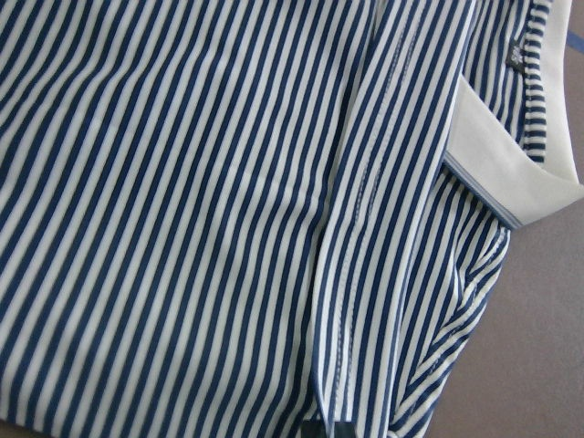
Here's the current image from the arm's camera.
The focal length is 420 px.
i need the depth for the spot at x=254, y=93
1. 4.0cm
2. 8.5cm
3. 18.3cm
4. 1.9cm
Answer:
3.
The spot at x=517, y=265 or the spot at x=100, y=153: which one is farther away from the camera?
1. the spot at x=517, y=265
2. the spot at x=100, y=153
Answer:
1.
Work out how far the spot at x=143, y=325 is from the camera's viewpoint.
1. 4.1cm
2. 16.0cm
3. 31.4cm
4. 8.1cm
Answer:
2.
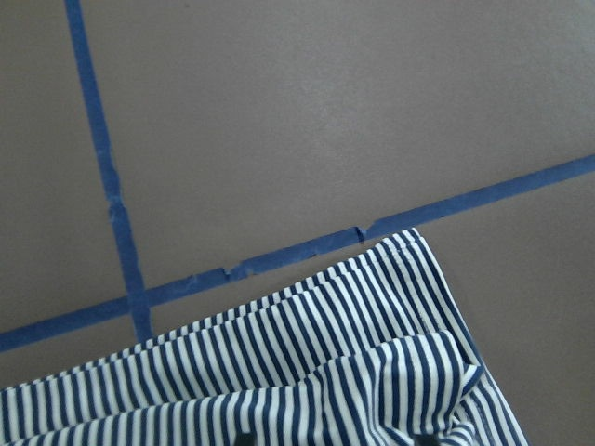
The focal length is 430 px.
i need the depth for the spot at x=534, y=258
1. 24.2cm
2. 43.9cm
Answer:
1.
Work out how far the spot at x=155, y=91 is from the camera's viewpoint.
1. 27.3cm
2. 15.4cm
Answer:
1.
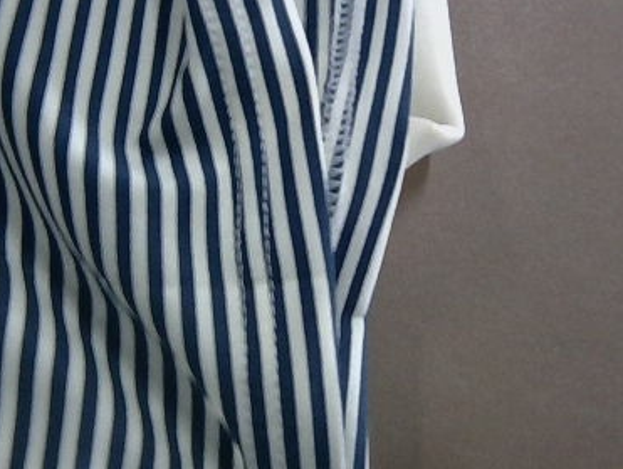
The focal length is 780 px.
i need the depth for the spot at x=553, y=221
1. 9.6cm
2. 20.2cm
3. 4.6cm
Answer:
2.
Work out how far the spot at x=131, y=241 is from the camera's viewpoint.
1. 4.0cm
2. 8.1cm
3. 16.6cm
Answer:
3.
